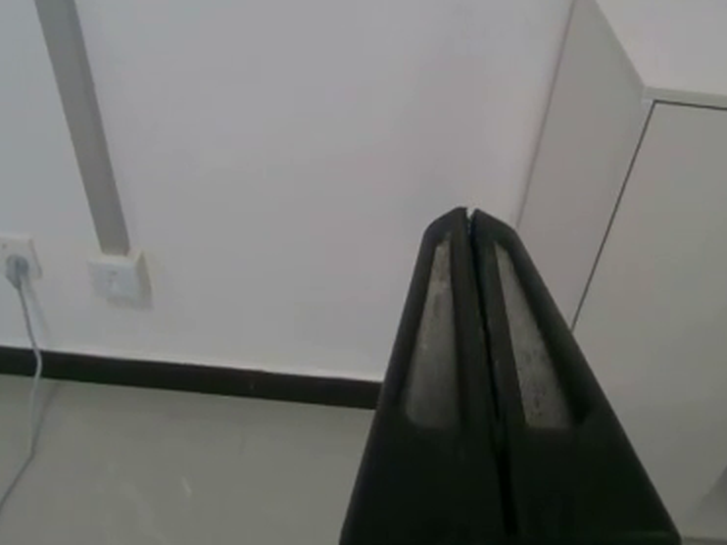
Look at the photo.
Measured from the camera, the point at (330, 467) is 95.6 cm away.
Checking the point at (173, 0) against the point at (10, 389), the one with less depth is the point at (173, 0).
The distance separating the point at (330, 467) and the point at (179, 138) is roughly 51.3 cm.
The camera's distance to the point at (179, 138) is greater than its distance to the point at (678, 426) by 12.9 cm.
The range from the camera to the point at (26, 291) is 93.4 cm.
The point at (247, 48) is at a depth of 66.1 cm.
